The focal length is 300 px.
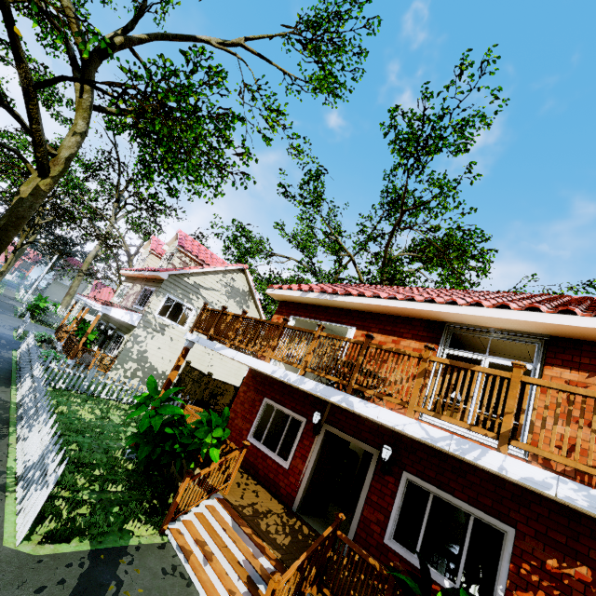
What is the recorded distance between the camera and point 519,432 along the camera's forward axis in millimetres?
3383

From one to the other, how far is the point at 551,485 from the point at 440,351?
4379 millimetres

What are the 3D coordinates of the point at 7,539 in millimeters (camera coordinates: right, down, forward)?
(-4304, 3586, 4422)

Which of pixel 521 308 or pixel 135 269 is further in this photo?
pixel 135 269

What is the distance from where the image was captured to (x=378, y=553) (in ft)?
20.0

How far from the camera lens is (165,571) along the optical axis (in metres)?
4.97

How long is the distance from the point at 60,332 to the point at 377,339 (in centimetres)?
2004

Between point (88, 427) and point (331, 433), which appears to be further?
point (88, 427)

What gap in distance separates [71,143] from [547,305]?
41.4ft

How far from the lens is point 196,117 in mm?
7609

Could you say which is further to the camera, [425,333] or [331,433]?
[331,433]

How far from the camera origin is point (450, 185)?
42.8ft

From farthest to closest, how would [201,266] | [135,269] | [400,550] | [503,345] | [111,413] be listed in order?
[135,269] > [201,266] > [111,413] > [503,345] > [400,550]

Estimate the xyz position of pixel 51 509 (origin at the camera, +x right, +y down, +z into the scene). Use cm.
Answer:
(-427, 367, 516)

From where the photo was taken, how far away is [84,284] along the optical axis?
61906 millimetres

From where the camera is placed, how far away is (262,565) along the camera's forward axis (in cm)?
520

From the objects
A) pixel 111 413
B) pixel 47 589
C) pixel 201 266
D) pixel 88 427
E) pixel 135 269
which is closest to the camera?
pixel 47 589

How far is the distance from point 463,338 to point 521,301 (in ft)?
6.09

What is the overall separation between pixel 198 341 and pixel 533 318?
8.07 metres

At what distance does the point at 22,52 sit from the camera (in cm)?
651

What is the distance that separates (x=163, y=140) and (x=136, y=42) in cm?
364

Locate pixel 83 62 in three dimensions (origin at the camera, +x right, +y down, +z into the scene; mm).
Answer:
(-5954, -6522, 8266)

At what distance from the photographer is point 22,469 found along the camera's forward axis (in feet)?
19.0
